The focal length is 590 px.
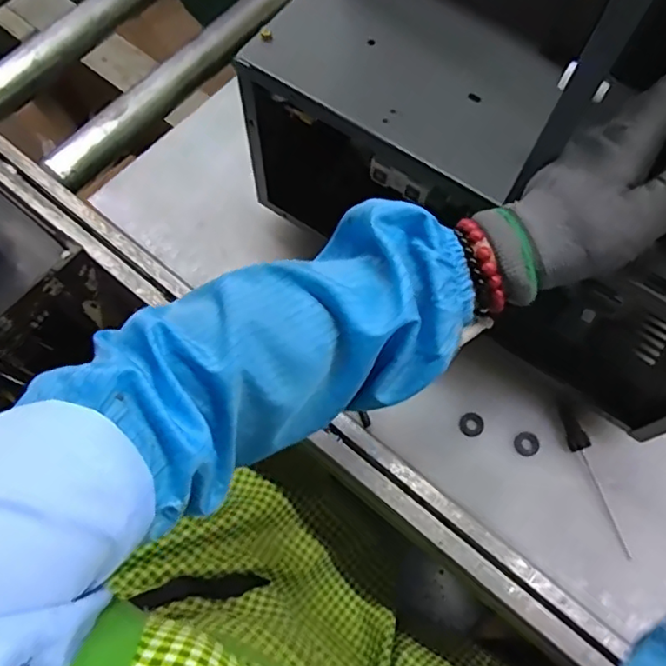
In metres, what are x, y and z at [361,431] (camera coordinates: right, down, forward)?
(0.026, 0.091, 0.544)

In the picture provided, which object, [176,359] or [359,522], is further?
[359,522]

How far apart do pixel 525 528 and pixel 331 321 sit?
31.8cm

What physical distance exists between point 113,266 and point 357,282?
36.9 cm

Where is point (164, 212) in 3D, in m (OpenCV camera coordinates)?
(-0.179, -0.128, 0.628)

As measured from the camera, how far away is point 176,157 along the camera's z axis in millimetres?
642

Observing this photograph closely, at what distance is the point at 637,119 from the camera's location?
0.307 metres

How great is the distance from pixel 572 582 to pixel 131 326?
0.418 m

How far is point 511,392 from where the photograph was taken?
55.6 centimetres

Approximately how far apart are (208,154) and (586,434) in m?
0.472

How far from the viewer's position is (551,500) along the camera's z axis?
20.69 inches

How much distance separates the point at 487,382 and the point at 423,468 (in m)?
0.100

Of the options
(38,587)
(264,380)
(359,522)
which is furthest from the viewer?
(359,522)

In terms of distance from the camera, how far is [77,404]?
0.900ft

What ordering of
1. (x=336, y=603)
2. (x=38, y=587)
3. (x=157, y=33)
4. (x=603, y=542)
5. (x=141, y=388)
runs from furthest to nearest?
(x=157, y=33)
(x=336, y=603)
(x=603, y=542)
(x=141, y=388)
(x=38, y=587)

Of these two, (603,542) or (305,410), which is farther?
(603,542)

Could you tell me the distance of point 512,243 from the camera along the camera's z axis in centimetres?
31.4

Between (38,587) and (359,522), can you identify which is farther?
(359,522)

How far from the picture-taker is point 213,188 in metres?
0.628

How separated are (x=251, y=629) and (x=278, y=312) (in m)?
0.328

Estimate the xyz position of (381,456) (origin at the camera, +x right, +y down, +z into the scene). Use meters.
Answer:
(0.044, 0.113, 0.542)

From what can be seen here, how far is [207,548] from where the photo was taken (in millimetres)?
604

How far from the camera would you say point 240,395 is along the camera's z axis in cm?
30.7
